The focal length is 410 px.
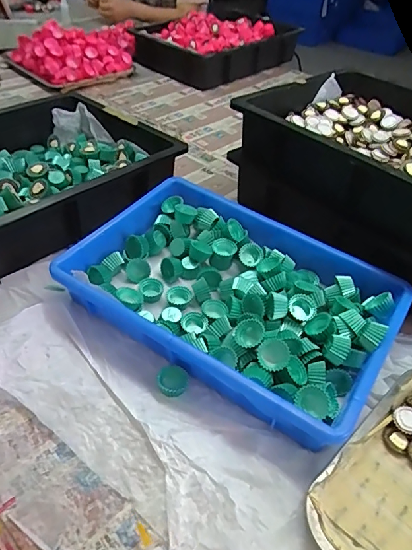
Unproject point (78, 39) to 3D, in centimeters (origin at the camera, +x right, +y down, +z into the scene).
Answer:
(-32.5, -60.1, 105.6)

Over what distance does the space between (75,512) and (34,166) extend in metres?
0.488

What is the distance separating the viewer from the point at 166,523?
1.118 feet

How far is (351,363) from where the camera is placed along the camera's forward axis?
1.407ft

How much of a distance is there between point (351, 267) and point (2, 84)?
3.226 feet

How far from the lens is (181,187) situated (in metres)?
0.609

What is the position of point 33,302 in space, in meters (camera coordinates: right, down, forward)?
(-0.207, 0.033, 0.491)

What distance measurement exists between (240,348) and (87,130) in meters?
0.557

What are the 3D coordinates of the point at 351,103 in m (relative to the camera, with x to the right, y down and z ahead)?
(0.251, -0.296, 0.710)

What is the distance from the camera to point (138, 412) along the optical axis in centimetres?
40.2

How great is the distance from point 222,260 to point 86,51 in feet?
2.600

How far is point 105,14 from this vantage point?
4.471 feet

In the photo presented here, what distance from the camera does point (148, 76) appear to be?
107.7 centimetres

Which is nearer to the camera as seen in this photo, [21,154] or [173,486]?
[173,486]

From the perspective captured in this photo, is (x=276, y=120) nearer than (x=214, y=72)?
Yes

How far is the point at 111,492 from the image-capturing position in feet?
1.176

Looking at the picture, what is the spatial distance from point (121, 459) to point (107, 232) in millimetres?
280

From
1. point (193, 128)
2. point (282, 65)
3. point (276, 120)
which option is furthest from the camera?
point (282, 65)

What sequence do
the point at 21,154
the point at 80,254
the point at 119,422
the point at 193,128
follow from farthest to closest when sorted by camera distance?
the point at 193,128 > the point at 21,154 > the point at 80,254 > the point at 119,422

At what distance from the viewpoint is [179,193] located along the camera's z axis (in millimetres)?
602

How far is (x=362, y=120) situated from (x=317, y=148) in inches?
8.87

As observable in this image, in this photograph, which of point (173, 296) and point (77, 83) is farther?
point (77, 83)

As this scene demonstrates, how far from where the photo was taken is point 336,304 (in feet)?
1.630
